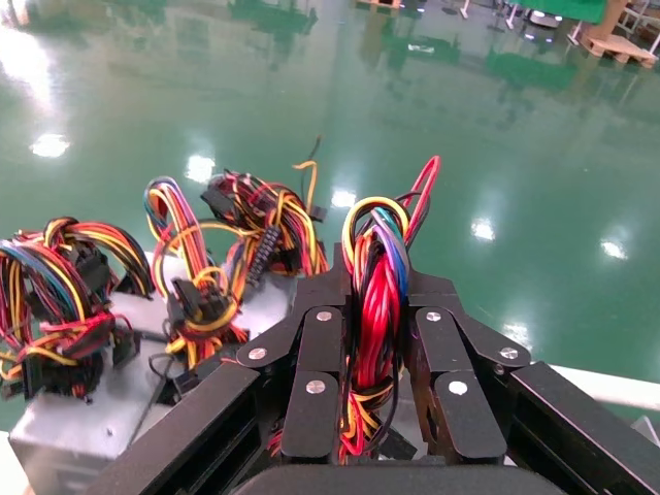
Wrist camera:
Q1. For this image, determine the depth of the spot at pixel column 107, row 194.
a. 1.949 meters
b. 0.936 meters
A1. a. 1.949 meters

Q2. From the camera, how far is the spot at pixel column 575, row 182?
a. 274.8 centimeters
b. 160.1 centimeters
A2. a. 274.8 centimeters

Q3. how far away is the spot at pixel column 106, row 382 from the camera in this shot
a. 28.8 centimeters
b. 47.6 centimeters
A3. a. 28.8 centimeters

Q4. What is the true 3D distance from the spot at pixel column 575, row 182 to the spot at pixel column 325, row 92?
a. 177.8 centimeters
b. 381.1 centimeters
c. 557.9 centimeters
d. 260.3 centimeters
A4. a. 177.8 centimeters

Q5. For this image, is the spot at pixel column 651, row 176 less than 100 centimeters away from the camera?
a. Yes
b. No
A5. b. No

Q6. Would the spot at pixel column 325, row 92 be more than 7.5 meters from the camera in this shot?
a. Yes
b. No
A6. b. No

